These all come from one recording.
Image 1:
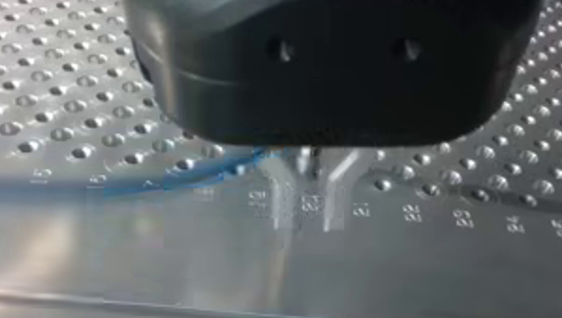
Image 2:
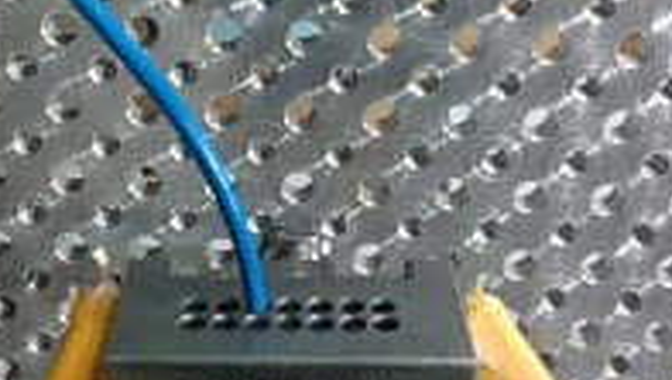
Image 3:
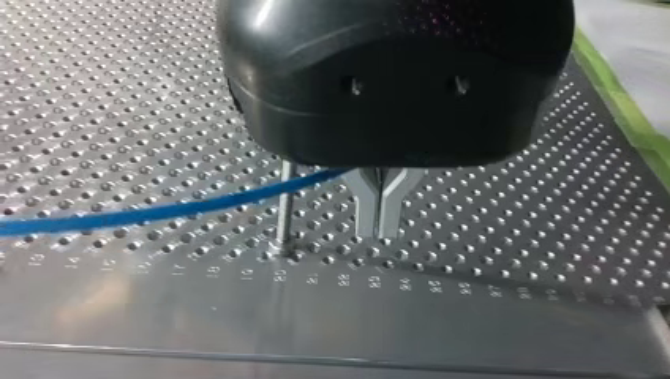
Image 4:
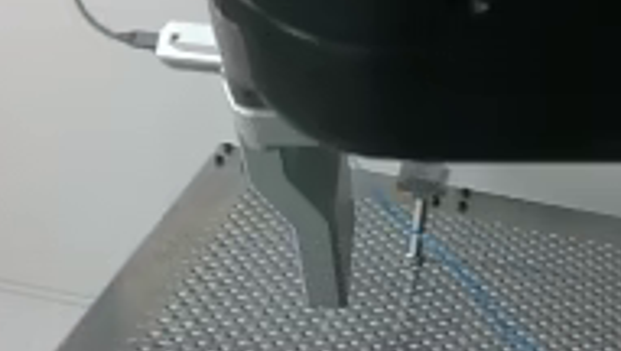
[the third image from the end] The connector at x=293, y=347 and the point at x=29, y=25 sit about sixteen centimetres from each other.
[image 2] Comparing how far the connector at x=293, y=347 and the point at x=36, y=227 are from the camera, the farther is the point at x=36, y=227.
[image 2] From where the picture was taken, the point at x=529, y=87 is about twenty-six centimetres away.
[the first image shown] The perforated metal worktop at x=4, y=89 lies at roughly twenty-five centimetres from the camera.
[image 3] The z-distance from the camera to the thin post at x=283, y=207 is twenty-nine centimetres.
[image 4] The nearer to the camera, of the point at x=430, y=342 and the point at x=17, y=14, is the point at x=430, y=342.
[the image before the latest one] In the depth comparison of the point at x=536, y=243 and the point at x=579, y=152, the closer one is the point at x=536, y=243.
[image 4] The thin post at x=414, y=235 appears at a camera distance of ninety-five centimetres.
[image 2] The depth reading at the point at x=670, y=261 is twenty-eight centimetres.
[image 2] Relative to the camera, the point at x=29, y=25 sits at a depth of twenty-five centimetres.
